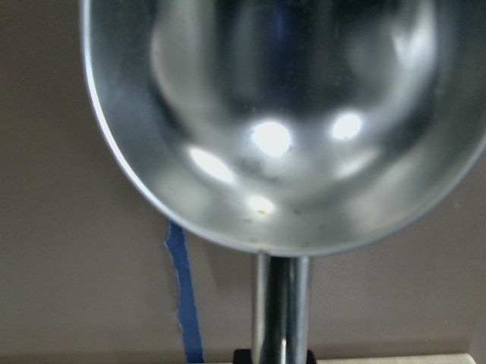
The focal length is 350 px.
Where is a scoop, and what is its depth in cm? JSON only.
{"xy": [294, 129], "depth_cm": 12.3}
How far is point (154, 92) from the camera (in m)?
0.113
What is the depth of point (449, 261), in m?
0.162
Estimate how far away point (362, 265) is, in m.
0.164
